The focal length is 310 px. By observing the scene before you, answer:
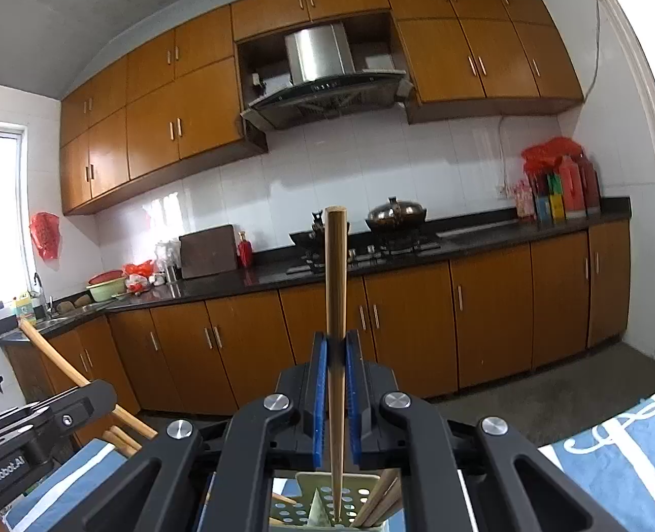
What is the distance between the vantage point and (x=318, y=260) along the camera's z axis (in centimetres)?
159.8

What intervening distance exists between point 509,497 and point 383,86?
1.675 metres

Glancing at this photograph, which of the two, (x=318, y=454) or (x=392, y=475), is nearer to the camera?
(x=318, y=454)

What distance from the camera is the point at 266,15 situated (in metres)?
1.374

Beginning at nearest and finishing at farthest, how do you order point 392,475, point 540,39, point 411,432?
1. point 411,432
2. point 392,475
3. point 540,39

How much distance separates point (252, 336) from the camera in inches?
57.22

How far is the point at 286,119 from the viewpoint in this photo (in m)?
1.676

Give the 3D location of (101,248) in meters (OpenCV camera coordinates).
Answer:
(-1.939, -0.141, 2.175)

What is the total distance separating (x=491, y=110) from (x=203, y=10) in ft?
6.485

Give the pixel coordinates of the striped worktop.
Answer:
[641, 465]

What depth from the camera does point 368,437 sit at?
70mm

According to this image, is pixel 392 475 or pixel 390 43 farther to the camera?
pixel 390 43

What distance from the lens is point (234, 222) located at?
198.0 centimetres

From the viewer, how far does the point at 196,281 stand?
1.831 metres

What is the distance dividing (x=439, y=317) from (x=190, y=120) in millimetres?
1675

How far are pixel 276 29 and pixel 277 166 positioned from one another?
34.44 inches

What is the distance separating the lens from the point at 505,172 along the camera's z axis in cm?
171.5

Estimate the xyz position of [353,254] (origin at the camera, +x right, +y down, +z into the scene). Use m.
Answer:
(0.125, -0.057, 1.505)
